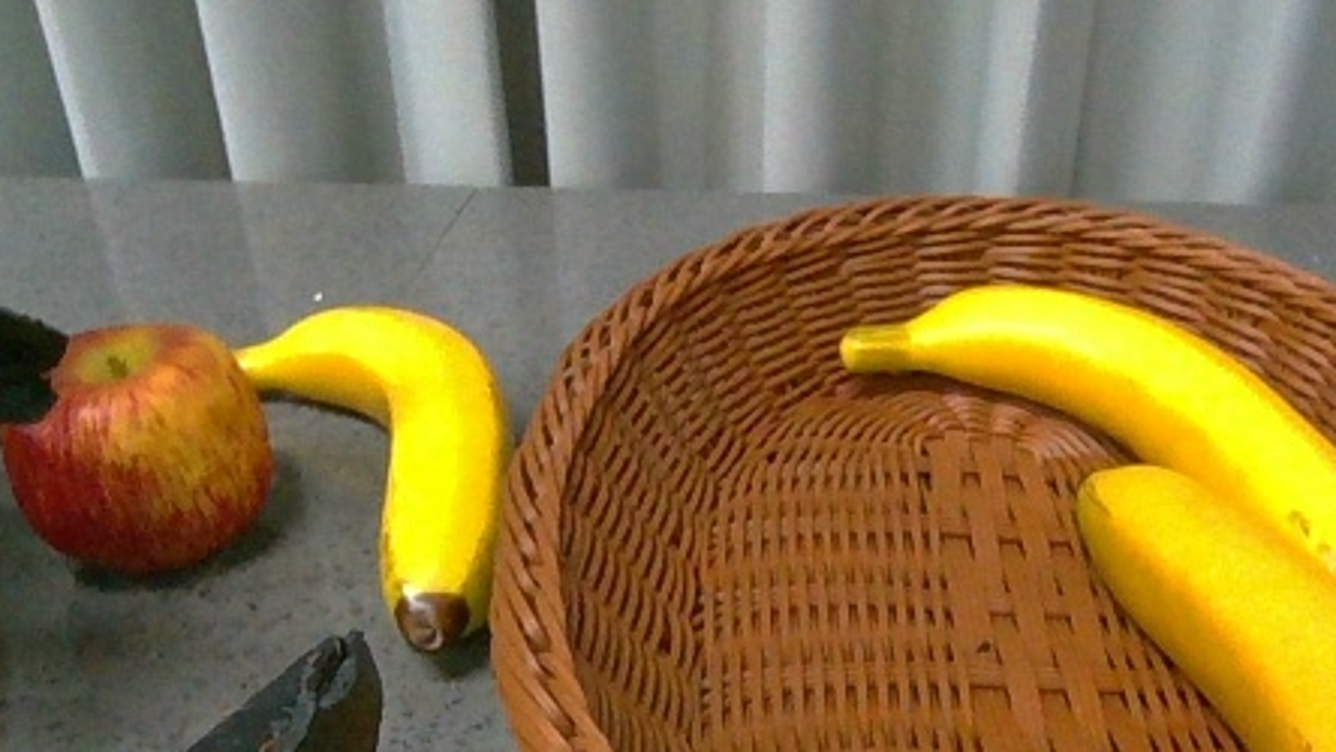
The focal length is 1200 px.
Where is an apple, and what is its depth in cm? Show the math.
Position in the image: (142, 473)
Edges: (107, 330), (167, 569)
Span in pixels = sqrt((167 - 107)**2 + (569 - 330)**2) = 246 px
True span ~ 7.1 cm
Depth = focal length * true span / span in pixels = 1200 * 7.1 / 246 = 34.6 cm
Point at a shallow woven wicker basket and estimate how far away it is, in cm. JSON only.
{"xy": [838, 714], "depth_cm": 29.4}
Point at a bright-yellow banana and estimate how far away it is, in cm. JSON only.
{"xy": [1093, 359], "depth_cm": 38.7}
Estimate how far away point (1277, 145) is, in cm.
64.4
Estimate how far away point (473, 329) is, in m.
0.497
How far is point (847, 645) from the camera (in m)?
0.316
